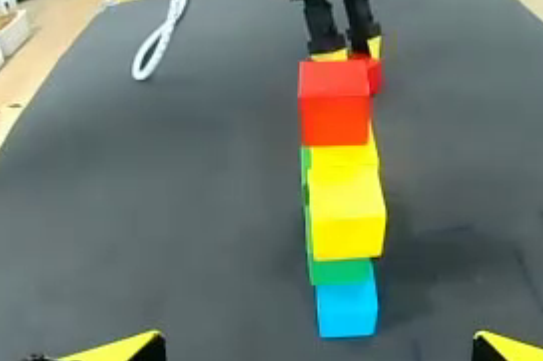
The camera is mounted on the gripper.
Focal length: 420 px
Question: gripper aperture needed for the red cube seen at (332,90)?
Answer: ~3.0 cm

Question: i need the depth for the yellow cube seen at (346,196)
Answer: ~17.5 cm

